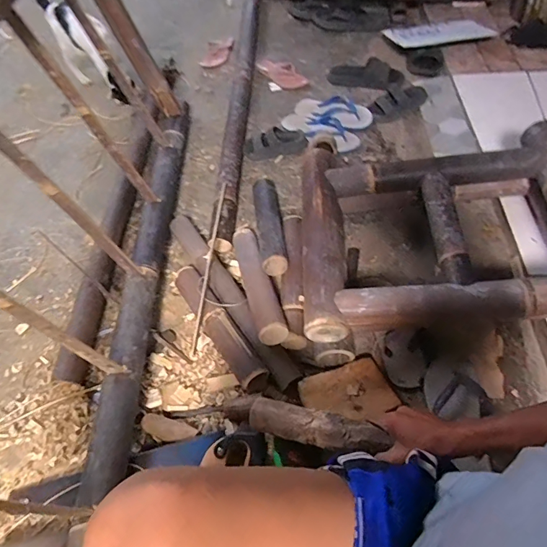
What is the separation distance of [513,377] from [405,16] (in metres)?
1.344

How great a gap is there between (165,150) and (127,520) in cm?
102.1

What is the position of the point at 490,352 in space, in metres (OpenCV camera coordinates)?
(0.444, 0.162, 0.835)

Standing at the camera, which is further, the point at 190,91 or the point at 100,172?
the point at 190,91

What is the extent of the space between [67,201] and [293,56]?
113.2cm

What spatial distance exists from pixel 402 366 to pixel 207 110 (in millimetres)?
1028

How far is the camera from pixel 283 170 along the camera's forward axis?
1182 millimetres

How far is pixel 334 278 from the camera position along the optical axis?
30.94 inches

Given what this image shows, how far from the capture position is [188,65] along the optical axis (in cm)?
148.9

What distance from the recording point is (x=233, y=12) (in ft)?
5.351

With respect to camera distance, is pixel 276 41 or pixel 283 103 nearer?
pixel 283 103

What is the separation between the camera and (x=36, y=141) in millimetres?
1289

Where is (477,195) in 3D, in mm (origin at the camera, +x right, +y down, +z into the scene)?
(497, -191, 992)

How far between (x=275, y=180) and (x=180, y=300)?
0.443 meters

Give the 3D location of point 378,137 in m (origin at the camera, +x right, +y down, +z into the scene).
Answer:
(0.310, -0.402, 1.215)

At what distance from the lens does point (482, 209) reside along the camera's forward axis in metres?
1.017

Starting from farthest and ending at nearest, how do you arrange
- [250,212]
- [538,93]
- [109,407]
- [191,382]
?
[538,93] → [250,212] → [191,382] → [109,407]

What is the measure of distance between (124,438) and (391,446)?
1.490ft

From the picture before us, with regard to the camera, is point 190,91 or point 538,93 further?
point 190,91

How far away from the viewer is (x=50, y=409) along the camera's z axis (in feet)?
2.765

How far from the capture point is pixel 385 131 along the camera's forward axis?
1.211 metres

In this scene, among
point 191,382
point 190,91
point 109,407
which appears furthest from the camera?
point 190,91

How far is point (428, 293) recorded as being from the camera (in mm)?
746
